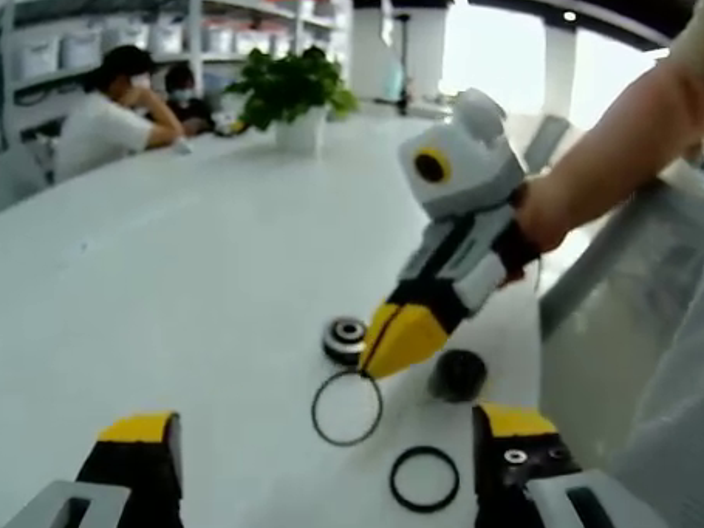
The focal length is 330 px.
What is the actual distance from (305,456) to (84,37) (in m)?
2.31

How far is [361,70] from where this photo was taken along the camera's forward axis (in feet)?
14.93

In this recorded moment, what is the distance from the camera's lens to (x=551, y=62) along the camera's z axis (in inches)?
140.88

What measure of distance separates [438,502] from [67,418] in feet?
0.90

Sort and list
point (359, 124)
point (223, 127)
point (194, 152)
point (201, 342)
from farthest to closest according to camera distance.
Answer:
1. point (359, 124)
2. point (223, 127)
3. point (194, 152)
4. point (201, 342)

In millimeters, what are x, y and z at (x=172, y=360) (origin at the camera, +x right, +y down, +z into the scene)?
(-147, 81, 235)

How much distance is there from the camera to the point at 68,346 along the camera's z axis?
8.75 inches

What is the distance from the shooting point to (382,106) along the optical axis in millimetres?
1987

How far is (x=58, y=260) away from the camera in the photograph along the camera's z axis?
345mm

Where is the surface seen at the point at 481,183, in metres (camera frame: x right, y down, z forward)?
(0.082, -0.050, 0.190)

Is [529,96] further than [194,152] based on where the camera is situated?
Yes

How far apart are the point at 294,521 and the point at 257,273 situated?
0.26 meters

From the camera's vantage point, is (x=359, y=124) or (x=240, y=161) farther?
(x=359, y=124)

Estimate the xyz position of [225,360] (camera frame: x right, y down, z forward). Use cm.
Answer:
(-10.1, 7.8, 24.4)

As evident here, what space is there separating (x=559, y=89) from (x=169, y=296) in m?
5.48

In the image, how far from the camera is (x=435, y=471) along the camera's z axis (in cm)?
17.5

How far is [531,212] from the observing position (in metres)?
0.21

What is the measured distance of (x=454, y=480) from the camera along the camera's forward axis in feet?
0.55

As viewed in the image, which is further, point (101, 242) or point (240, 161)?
point (240, 161)

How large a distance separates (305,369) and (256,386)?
0.135 ft

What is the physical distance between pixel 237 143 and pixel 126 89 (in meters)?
0.55

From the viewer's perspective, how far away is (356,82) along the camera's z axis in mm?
4661

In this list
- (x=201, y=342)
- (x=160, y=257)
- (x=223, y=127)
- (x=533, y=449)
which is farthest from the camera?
(x=223, y=127)
